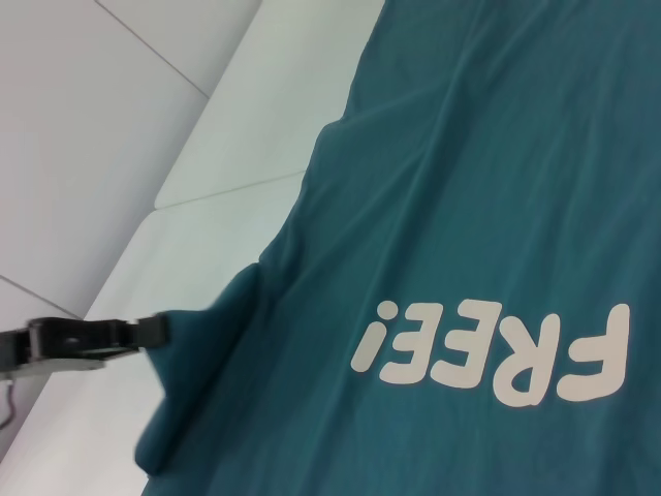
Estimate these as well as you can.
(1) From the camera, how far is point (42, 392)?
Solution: About 77.9cm
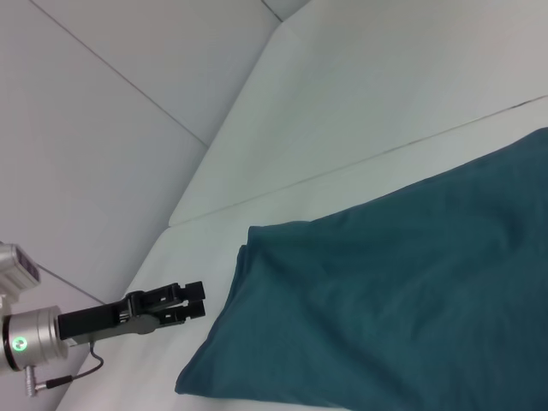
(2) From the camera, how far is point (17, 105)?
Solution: About 88.2cm
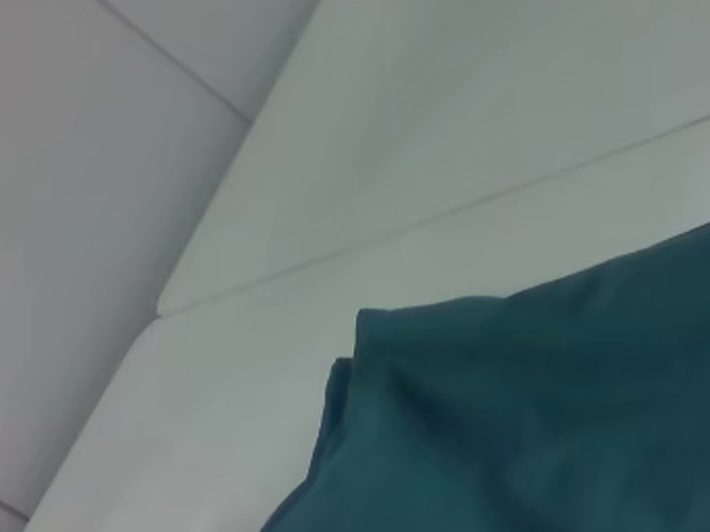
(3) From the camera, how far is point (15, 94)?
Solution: About 98.9cm
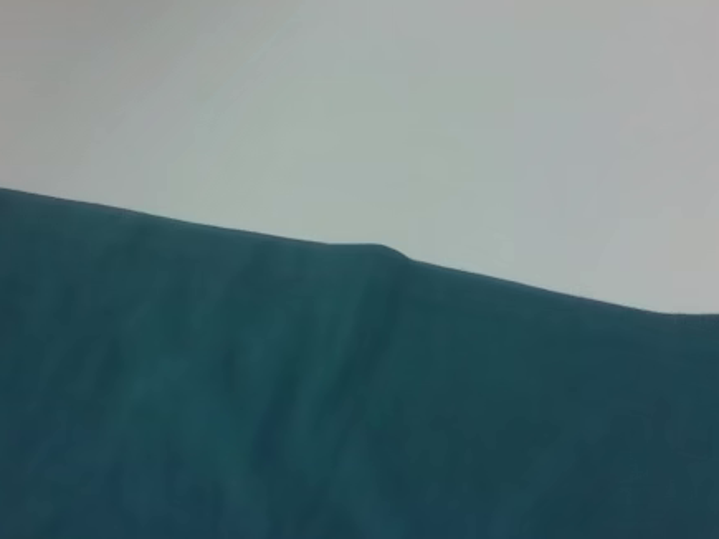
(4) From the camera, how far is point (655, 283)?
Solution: About 41.2cm
